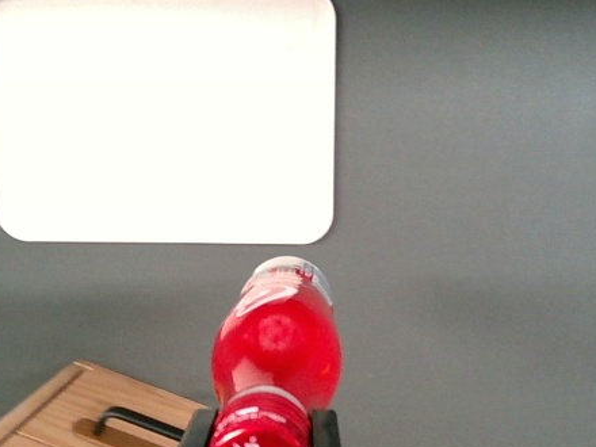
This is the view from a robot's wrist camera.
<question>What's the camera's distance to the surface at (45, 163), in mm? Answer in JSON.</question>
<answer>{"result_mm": 582}</answer>
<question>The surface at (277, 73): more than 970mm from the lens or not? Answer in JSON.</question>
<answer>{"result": false}</answer>
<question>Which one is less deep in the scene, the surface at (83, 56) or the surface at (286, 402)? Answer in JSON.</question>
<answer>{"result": "surface at (286, 402)"}</answer>
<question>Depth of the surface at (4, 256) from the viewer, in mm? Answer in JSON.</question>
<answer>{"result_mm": 598}</answer>
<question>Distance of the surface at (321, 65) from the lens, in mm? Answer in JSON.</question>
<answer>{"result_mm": 559}</answer>
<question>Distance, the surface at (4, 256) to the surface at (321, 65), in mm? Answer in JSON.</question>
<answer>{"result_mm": 420}</answer>
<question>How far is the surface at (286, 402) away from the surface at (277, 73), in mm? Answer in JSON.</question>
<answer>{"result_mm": 473}</answer>
